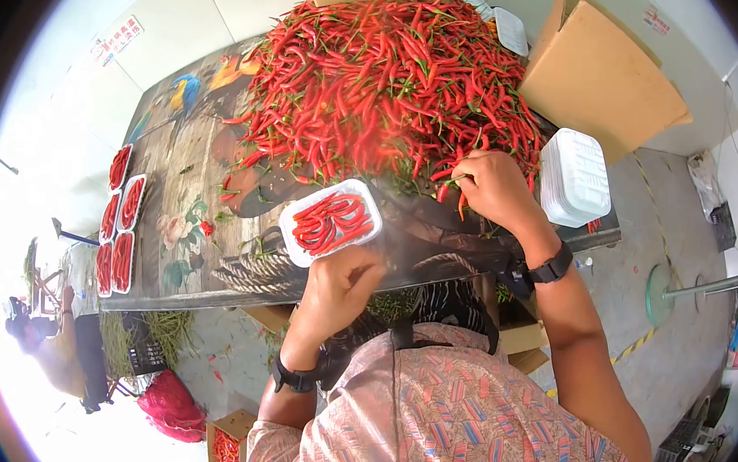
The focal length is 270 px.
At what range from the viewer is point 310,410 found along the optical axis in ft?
0.942

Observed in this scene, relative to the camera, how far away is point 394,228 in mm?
374

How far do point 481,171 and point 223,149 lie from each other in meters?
0.445

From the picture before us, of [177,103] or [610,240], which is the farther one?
[177,103]

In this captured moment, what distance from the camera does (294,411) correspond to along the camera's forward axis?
271 millimetres

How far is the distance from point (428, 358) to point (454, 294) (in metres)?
0.271

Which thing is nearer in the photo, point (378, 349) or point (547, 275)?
point (547, 275)

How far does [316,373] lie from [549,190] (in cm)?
42.9

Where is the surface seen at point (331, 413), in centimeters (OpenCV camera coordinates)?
(-4.0, 18.2, 21.8)

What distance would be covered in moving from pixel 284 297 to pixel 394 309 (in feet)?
2.427

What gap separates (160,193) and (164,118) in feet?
0.789

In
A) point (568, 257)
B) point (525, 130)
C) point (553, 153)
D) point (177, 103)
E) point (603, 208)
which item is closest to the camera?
point (568, 257)

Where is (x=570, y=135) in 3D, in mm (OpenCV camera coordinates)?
(296, -149, 291)

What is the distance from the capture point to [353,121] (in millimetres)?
373

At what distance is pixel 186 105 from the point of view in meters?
0.488

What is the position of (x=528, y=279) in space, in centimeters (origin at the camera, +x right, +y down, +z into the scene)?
(19.0, 5.7, 27.2)

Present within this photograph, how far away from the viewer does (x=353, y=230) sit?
0.366 metres

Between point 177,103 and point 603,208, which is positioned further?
point 177,103

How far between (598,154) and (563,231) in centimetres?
15.0

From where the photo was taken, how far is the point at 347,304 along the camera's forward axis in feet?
0.873

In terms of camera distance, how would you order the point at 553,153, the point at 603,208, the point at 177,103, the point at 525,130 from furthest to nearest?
the point at 177,103 → the point at 525,130 → the point at 553,153 → the point at 603,208

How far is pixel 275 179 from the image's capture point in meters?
0.408

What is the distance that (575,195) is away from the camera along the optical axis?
28.2 centimetres
